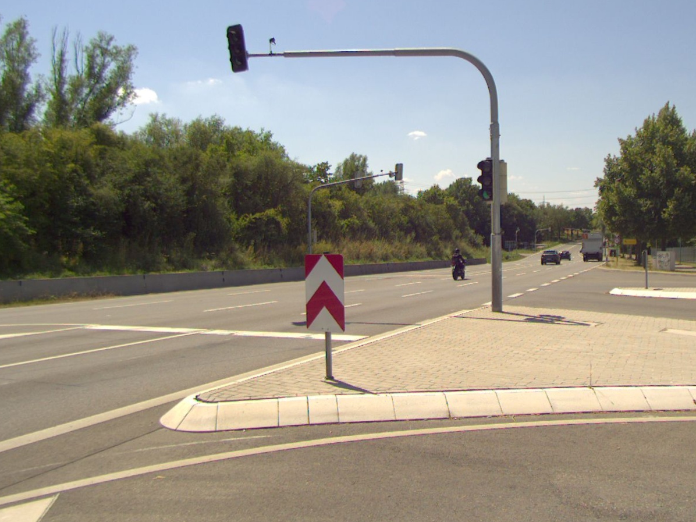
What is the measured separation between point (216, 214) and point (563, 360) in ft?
96.6

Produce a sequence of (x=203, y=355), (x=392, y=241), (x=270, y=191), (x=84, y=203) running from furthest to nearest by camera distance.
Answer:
(x=392, y=241)
(x=270, y=191)
(x=84, y=203)
(x=203, y=355)

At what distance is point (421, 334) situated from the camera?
8.54m

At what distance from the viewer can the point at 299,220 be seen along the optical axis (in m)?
42.8

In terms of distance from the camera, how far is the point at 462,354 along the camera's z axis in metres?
6.95

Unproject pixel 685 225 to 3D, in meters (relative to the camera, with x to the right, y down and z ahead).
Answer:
(22.93, -2.32, 36.83)

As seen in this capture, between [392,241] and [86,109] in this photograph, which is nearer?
[86,109]

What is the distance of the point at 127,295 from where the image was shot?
22898mm

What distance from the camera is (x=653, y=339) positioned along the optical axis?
8127 mm

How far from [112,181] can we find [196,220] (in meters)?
5.25

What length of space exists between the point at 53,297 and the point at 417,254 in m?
38.3

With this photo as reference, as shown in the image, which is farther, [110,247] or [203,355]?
[110,247]

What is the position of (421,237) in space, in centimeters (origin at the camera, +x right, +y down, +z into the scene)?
(792, -239, 6098)

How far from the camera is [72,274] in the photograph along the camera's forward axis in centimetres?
2375

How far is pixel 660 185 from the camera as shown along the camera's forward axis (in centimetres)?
3708

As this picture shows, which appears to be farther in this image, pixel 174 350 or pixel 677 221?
pixel 677 221

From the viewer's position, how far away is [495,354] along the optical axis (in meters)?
7.01

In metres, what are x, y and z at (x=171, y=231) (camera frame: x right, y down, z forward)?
(-9.34, -1.52, 31.80)

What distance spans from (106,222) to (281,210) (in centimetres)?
1519

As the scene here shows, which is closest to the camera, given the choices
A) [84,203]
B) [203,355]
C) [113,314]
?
[203,355]

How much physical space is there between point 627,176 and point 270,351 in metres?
37.9

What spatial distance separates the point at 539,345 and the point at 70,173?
25258mm

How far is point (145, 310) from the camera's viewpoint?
15.6 metres
